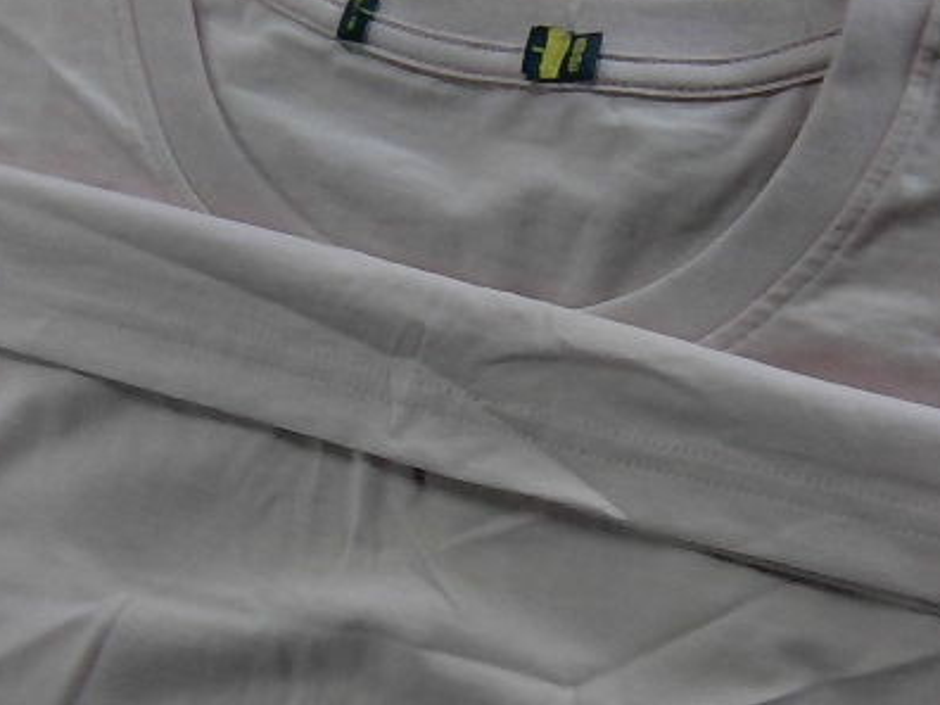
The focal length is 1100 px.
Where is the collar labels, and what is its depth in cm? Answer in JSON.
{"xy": [561, 53], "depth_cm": 24.8}
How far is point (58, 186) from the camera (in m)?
0.275
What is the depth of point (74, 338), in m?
0.277
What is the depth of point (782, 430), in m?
0.241
